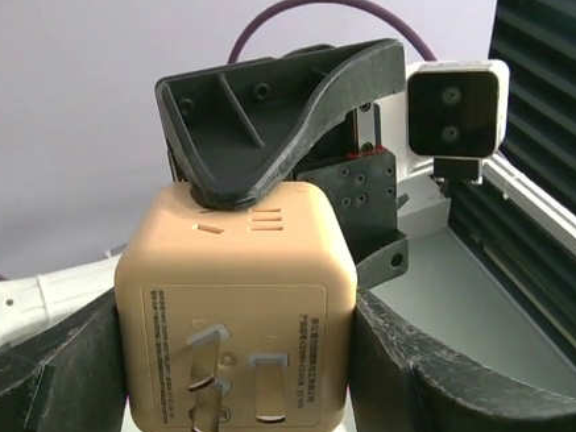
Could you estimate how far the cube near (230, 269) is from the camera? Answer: The distance between the camera and the cube near (230, 269) comes out to 120 mm.
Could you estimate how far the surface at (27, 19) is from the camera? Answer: The distance between the camera and the surface at (27, 19) comes out to 629 mm.
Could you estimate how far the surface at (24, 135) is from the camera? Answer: The distance between the camera and the surface at (24, 135) comes out to 719 mm.
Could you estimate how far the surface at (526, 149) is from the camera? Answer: The distance between the camera and the surface at (526, 149) comes out to 3554 mm.
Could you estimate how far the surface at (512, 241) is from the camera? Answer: The distance between the camera and the surface at (512, 241) comes out to 3716 mm.
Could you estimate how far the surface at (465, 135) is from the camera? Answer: The distance between the camera and the surface at (465, 135) comes out to 250 mm.
